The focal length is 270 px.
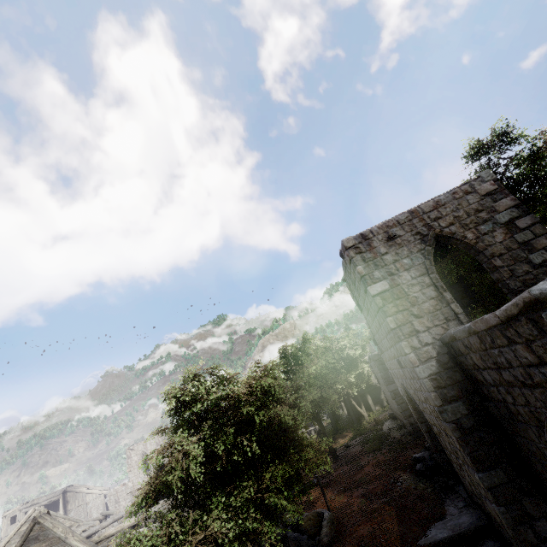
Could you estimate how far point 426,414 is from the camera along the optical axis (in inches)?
396

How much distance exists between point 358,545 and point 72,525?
1379 inches

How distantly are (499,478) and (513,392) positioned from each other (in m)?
2.96

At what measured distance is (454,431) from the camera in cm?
771

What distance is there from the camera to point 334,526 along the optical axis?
11.2m

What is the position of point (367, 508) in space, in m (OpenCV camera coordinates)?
(3.90, 9.68, 11.29)

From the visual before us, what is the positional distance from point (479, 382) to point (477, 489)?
139 inches

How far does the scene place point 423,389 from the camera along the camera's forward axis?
8.85 meters

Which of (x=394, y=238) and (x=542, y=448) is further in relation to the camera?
(x=394, y=238)

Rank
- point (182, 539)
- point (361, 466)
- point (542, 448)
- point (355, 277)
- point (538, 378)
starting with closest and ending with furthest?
point (538, 378) → point (542, 448) → point (182, 539) → point (355, 277) → point (361, 466)

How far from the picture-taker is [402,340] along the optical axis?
29.2 feet

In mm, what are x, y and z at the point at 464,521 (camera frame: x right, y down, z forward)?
(6133, 7972, 8781)

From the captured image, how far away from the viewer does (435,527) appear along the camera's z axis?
9.11m

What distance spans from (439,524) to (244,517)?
7.14 metres

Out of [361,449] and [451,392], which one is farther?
[361,449]

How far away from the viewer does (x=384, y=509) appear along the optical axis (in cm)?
1068

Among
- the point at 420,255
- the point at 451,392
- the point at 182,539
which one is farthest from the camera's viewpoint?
the point at 420,255

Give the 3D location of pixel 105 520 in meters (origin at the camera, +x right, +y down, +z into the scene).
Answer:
(-19.28, 28.30, 31.39)

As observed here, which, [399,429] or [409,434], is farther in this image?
[399,429]

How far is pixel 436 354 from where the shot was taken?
8531 mm

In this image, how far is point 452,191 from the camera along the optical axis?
33.7 feet

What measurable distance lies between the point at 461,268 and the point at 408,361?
4.86 meters

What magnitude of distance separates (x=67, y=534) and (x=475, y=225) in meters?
22.0
